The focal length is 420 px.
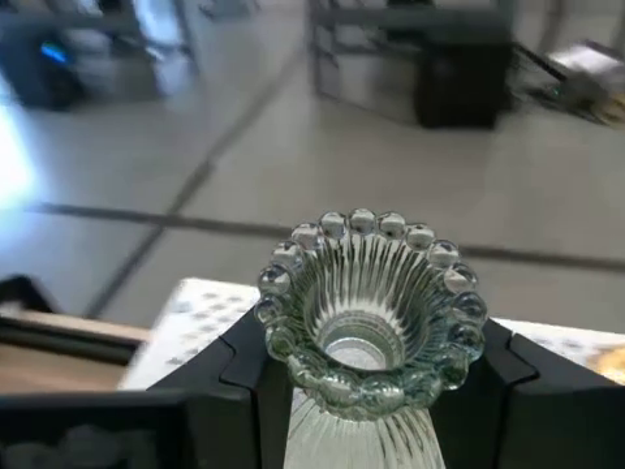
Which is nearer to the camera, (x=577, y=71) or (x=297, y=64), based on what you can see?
(x=577, y=71)

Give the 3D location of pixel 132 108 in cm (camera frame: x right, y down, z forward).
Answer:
(-125.6, -87.6, 294.0)

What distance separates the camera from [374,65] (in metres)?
3.149

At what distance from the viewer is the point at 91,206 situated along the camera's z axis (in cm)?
207.7

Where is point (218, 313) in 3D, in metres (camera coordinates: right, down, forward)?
(-0.058, 0.048, 0.258)

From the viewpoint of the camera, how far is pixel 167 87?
10.414 feet

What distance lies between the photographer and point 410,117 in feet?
8.277

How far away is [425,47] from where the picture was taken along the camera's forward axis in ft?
6.995

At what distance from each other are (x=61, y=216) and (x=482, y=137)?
7.253ft

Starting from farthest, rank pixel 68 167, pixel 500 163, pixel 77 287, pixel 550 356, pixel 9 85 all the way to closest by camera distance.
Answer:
pixel 9 85
pixel 68 167
pixel 500 163
pixel 77 287
pixel 550 356

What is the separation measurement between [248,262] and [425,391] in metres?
1.663

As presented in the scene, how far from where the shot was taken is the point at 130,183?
2220 mm

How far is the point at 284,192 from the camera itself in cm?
206.1

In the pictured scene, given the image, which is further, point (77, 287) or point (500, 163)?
point (500, 163)

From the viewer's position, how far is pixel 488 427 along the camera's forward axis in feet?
0.210

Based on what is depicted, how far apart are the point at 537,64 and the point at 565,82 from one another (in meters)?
0.233

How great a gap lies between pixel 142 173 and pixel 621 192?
236.8 cm
